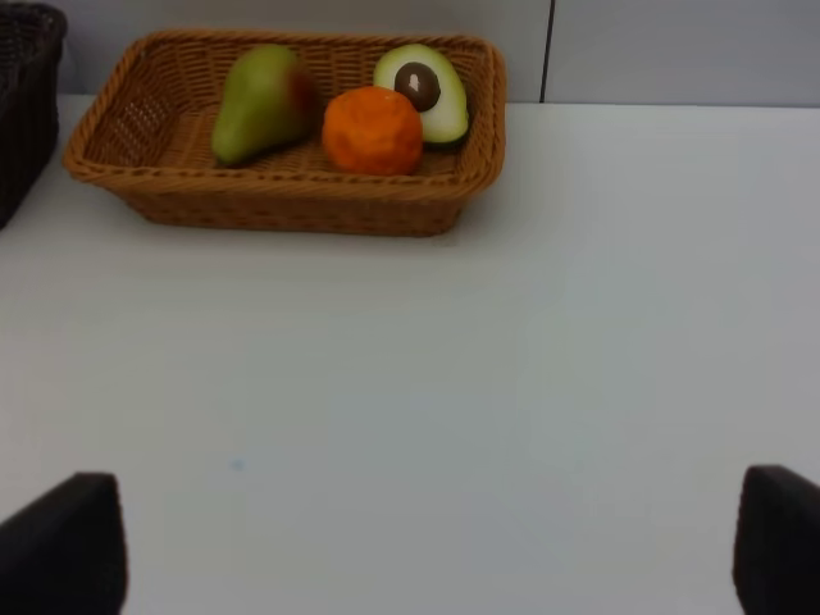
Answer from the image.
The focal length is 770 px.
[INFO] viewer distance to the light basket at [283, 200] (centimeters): 52
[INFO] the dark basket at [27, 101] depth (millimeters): 554
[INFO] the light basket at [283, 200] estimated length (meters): 0.30
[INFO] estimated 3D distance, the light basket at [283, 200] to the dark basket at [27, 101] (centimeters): 20
